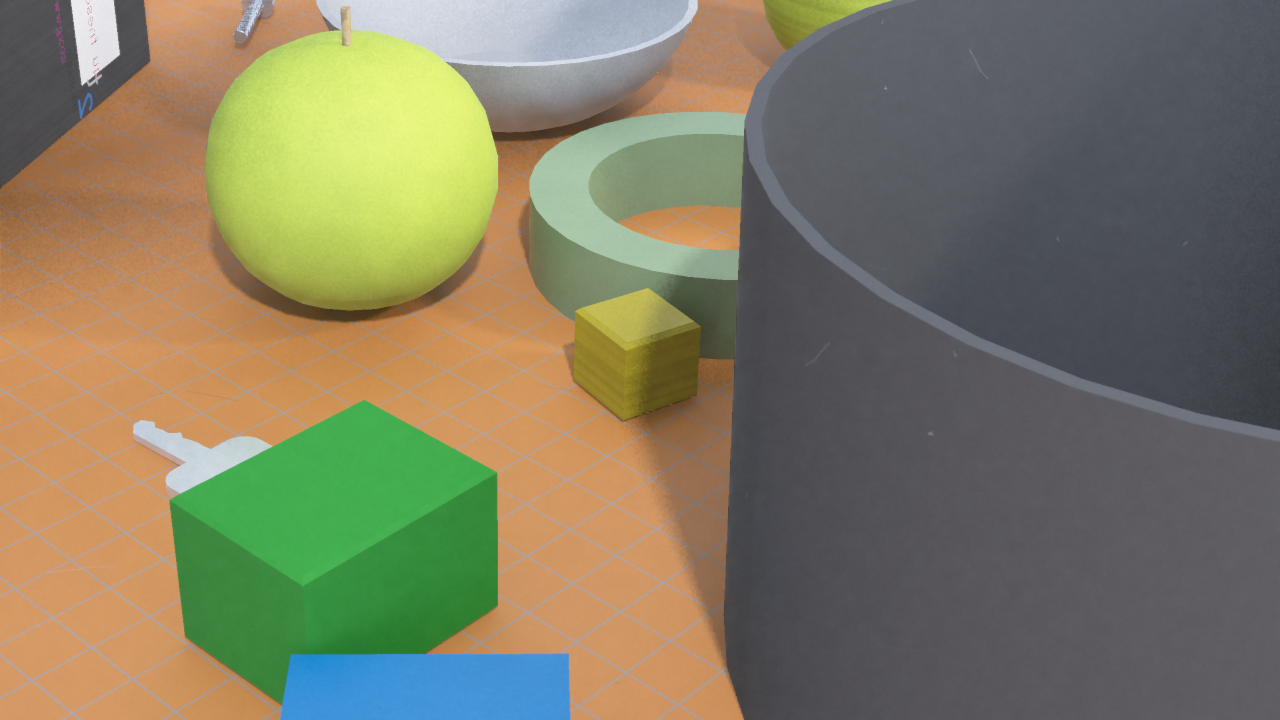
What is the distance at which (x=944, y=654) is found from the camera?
0.300 meters

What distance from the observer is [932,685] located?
1.001 feet

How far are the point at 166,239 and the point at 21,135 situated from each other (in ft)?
0.229

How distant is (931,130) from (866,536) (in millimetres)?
142

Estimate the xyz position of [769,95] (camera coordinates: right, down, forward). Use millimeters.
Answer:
(25, -50, 351)

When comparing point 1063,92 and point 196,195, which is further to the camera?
point 196,195

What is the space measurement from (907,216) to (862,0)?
0.688 feet

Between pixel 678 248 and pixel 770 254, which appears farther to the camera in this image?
pixel 678 248

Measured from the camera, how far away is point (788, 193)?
38.2cm

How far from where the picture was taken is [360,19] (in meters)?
0.634

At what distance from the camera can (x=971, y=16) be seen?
1.343ft

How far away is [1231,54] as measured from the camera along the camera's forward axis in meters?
0.424

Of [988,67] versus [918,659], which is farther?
[988,67]

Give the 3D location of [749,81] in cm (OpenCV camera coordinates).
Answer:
(3.9, -9.9, 65.7)

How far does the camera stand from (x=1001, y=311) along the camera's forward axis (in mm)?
454

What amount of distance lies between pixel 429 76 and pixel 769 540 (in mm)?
192

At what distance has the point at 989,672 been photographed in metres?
0.295
